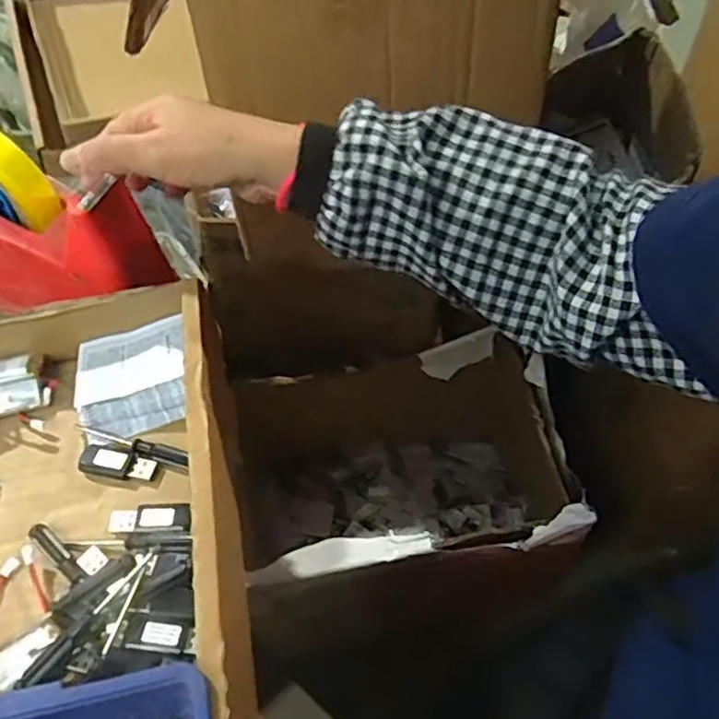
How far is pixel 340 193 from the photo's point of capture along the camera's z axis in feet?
1.17

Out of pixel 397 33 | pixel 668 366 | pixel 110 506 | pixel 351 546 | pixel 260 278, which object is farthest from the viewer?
pixel 260 278

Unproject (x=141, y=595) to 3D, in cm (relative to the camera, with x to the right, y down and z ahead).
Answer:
(-10.9, 11.8, 32.9)

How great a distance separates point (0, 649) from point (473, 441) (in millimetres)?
945

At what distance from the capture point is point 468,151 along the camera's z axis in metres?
0.36

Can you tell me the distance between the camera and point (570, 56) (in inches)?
52.15

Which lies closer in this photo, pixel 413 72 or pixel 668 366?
pixel 668 366

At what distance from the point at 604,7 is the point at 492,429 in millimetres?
845

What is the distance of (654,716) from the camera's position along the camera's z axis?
0.40 meters

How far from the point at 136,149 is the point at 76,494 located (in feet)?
0.65

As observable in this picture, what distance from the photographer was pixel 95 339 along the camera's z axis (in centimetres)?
42.4

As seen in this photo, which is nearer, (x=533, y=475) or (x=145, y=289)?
(x=145, y=289)

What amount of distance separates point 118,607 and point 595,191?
325mm

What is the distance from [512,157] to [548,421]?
0.55m

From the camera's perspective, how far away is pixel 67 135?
34.18 inches

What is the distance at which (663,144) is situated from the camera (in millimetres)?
912

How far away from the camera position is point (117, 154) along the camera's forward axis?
1.183ft

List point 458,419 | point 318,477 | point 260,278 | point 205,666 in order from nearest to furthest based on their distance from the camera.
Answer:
point 205,666 < point 260,278 < point 318,477 < point 458,419

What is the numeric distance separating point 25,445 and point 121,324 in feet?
0.30

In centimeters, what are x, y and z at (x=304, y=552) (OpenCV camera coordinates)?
(-6.2, 21.8, 74.4)

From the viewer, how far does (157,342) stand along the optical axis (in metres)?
0.41

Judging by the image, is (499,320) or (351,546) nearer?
(499,320)

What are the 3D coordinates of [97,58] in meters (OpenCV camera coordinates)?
(-0.387, -0.445, 0.972)
